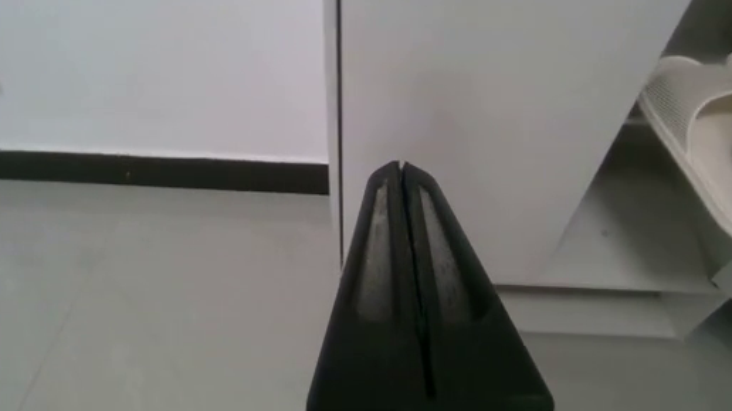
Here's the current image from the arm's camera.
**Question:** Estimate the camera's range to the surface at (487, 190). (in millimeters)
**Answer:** The estimated depth of the surface at (487, 190) from the camera is 439 millimeters.

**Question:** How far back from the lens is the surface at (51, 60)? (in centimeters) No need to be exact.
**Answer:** From where the picture was taken, the surface at (51, 60) is about 64 centimeters away.

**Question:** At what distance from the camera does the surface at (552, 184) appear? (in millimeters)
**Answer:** The surface at (552, 184) is at a depth of 432 millimeters.

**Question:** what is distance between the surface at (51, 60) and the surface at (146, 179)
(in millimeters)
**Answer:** In the real scene, the surface at (51, 60) and the surface at (146, 179) are separated by 225 millimeters, point to point.

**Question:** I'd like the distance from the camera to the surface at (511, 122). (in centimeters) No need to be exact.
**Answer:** The surface at (511, 122) has a depth from the camera of 38 centimeters.

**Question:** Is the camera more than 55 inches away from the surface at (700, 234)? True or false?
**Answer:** False.

